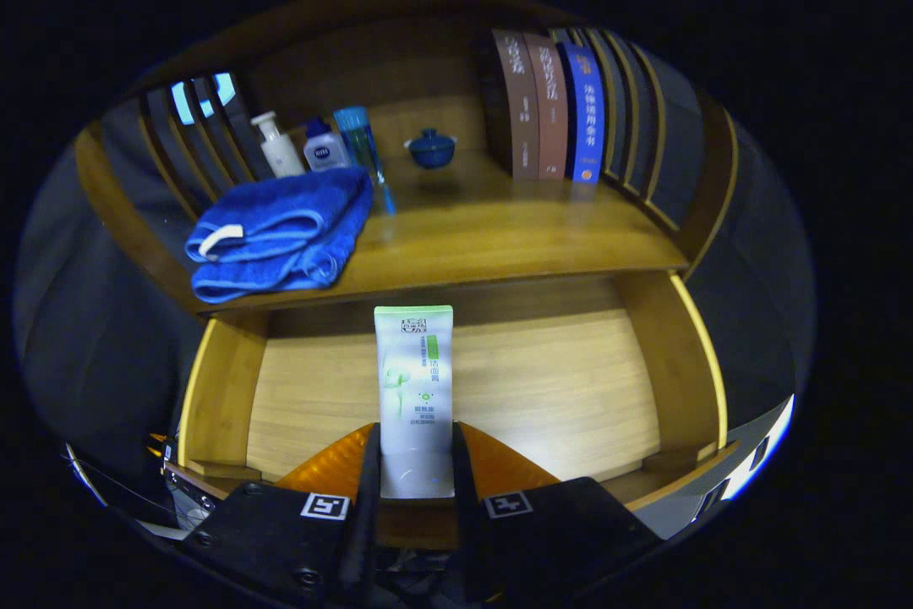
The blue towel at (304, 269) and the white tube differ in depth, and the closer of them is the white tube.
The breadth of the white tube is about 35 mm.
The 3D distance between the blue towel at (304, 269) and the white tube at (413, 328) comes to 127 mm.
